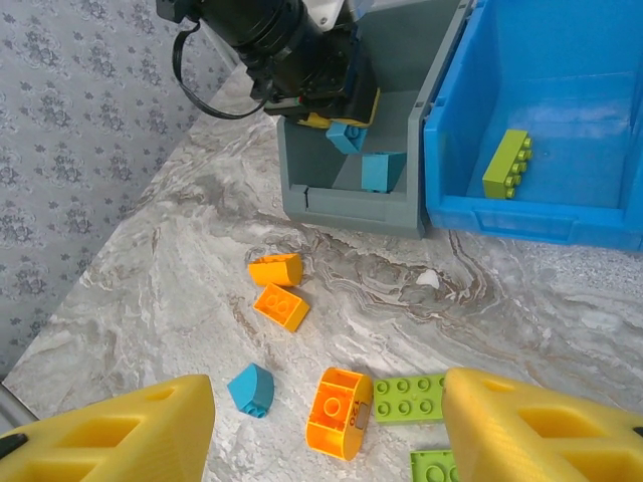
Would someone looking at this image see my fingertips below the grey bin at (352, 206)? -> yes
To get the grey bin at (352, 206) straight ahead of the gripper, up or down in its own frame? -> down
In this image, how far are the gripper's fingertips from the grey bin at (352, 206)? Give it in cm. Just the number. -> 29.2
